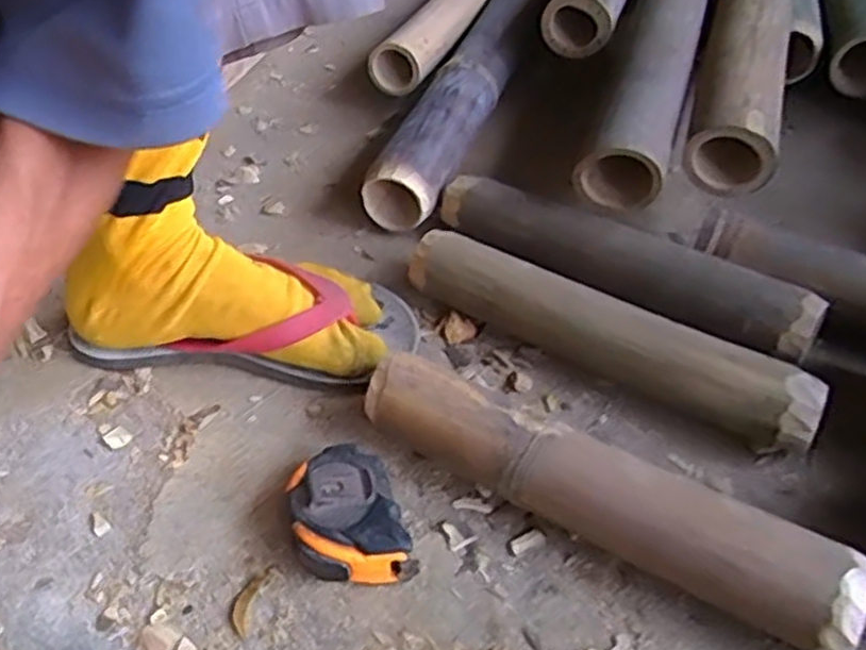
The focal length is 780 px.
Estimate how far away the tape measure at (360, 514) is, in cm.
41.5
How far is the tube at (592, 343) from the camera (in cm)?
49.4
